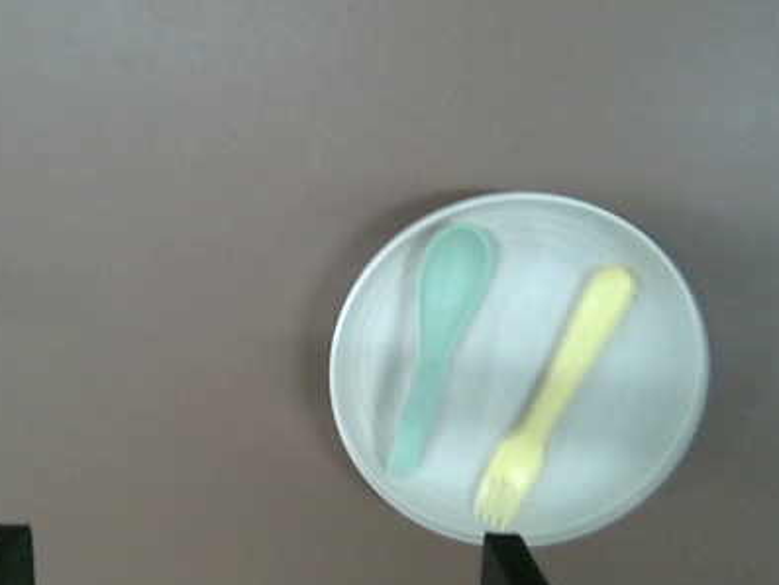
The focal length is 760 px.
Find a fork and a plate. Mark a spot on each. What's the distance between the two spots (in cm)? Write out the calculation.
Fork: pixel (599, 309), depth ≈ 41.1 cm
Plate: pixel (624, 430), depth ≈ 43.0 cm
Difference across the image ≈ 7.3 cm
Depth difference = 43.0 - 41.1 = 1.9 cm
Total distance = √(difference across the image² + depth difference²) = √(7.3² + 1.9²) = 7.5 cm
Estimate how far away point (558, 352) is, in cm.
42.2
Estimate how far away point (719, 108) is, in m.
0.393
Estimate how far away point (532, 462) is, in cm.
43.4
